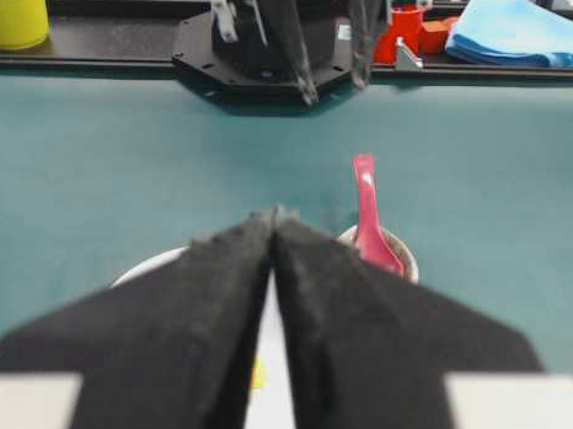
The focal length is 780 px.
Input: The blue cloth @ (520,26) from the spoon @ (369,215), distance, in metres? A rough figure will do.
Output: Around 0.42 meters, point to point.
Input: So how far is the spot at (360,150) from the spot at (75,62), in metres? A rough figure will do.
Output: Estimated: 0.30 meters.
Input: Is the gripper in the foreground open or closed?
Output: Closed, or nearly so
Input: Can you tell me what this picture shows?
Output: A robot's wrist camera looks past its dark gripper at a green table with a white plate and a small bowl holding a red utensil, while another robot's base and a folded cloth sit at the far edge.
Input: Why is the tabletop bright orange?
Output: The tabletop isn't orange; it's a dark bluish green.
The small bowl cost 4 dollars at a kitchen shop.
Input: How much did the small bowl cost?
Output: The small bowl cost 4 dollars.
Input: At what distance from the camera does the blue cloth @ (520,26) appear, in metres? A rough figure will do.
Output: It's about 0.83 meters away.
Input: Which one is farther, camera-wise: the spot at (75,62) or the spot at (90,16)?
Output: I think the spot at (90,16).
